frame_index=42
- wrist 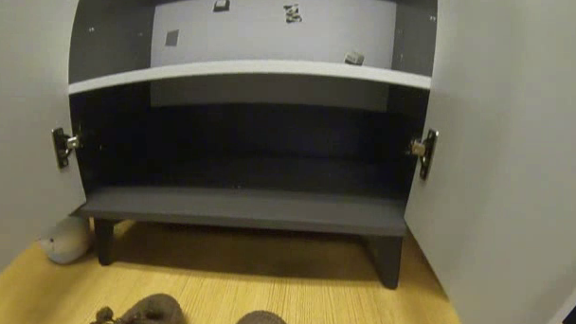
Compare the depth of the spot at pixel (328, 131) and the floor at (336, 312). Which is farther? spot at pixel (328, 131)
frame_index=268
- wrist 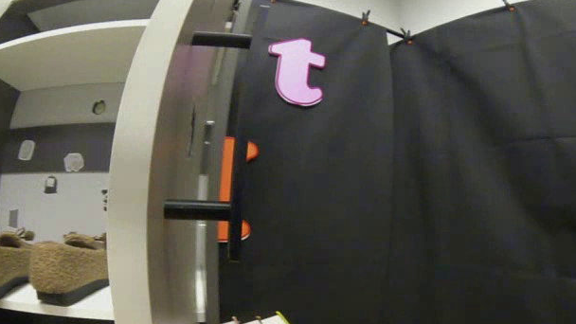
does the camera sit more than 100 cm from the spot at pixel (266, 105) No
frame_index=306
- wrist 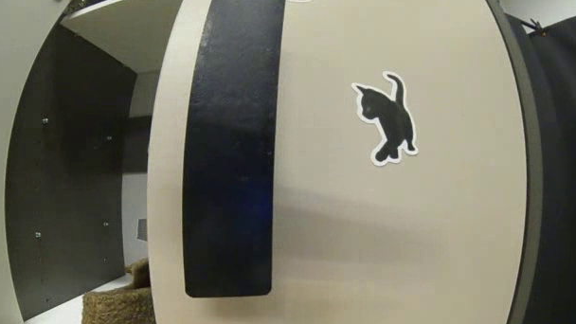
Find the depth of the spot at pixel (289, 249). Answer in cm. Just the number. 14.0
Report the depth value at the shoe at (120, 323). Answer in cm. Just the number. 14.7
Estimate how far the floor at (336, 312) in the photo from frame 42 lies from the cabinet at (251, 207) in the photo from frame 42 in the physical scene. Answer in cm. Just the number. 19.0
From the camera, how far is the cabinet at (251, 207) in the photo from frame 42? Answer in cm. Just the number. 37.3
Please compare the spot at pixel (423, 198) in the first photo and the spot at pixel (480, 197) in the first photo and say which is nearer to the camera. spot at pixel (480, 197) in the first photo
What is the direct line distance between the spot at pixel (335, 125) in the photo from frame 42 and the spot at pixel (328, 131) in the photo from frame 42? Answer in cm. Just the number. 2.1
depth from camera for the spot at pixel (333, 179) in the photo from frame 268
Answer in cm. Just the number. 83.5
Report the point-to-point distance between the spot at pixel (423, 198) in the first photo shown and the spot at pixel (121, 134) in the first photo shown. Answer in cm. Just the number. 48.6
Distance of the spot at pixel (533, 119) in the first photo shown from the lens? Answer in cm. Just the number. 15.0
